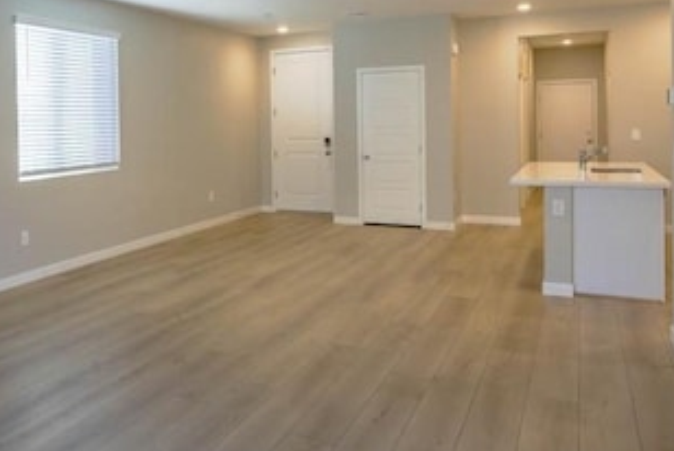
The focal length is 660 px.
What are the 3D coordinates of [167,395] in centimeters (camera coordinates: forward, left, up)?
(337, 87, -85)

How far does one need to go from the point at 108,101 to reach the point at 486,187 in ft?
16.3

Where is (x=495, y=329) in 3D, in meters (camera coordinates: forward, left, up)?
(4.66, -0.97, -0.64)

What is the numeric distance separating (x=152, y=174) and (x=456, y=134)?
148 inches

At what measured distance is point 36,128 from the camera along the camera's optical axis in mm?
5413

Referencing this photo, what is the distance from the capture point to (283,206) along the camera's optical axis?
32.2 feet

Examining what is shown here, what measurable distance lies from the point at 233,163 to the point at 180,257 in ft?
8.76

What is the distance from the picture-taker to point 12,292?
5084mm

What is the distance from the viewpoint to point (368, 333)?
4421 millimetres

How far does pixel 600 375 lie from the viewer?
3.96m

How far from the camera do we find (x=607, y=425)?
3.35m

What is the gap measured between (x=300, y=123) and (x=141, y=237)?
3487 millimetres

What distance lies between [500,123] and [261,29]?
3.29m

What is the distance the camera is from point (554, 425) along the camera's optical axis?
3316 millimetres

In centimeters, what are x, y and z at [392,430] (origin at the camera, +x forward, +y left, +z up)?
(316, -21, -88)

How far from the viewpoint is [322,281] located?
226 inches

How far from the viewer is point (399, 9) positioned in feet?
24.8

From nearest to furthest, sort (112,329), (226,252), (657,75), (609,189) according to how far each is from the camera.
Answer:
(112,329), (609,189), (226,252), (657,75)

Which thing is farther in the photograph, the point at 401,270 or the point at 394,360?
the point at 401,270

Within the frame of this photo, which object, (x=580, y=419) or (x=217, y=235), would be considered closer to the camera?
(x=580, y=419)

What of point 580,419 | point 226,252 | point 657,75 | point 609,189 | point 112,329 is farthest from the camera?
point 657,75

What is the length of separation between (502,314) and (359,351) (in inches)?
53.2

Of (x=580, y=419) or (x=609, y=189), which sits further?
(x=609, y=189)
